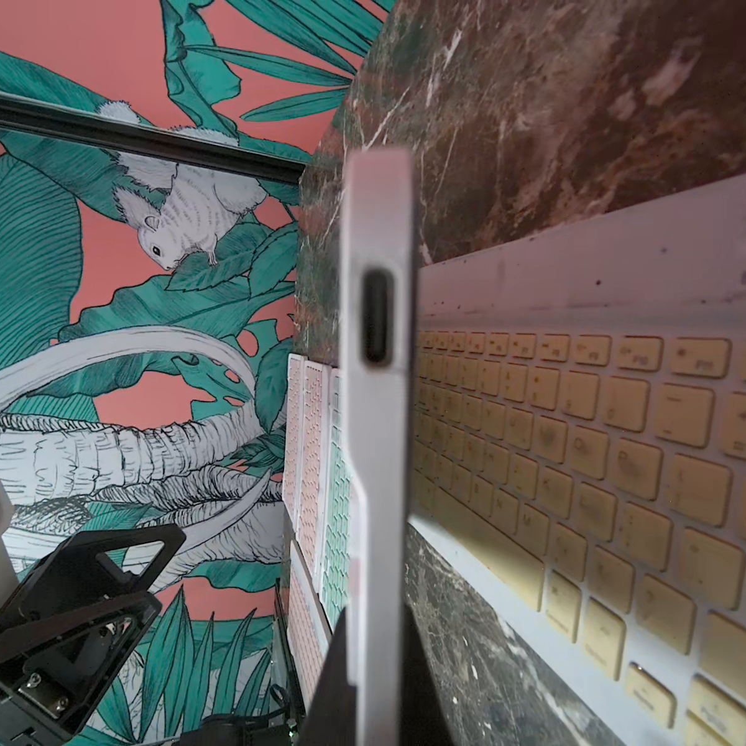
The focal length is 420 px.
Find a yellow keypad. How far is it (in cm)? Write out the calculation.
Location: (625, 397)
Endpoints: (623, 428), (628, 379)
Size in the image = sqrt((628 - 623)^2 + (428 - 379)^2) = 49 px
Real size ≈ 1.4 cm
Depth = focal length * real size / size in the image = 420 * 1.4 / 49 = 12.0 cm
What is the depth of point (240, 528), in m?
0.783
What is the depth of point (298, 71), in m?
0.485
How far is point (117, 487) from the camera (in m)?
0.707
